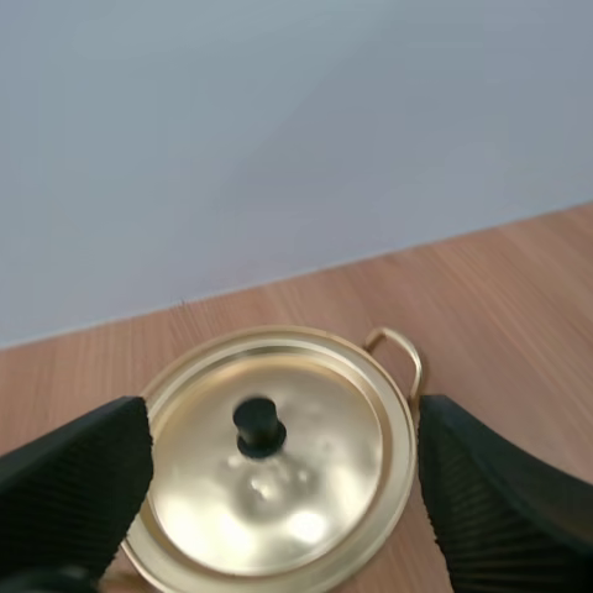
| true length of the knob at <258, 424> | 3.4 centimeters. |
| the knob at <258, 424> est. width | 2.4 centimeters. |
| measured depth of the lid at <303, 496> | 24.5 centimeters. |
